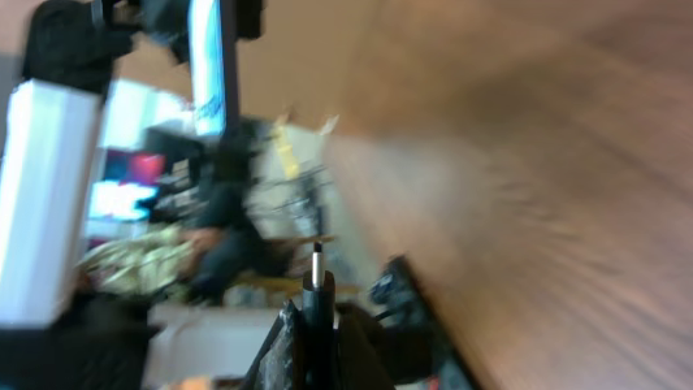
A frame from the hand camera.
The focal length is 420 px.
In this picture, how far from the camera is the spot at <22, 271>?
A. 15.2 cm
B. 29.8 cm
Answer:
B.
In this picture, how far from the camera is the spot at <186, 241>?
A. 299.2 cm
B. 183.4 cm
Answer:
B.
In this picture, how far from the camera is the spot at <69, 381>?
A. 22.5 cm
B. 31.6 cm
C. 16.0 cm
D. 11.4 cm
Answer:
B.
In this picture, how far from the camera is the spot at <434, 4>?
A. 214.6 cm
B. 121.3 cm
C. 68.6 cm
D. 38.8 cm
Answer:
C.
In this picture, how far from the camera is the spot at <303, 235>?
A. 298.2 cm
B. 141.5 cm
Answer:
A.
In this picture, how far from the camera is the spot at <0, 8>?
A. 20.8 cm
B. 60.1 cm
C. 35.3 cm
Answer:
B.
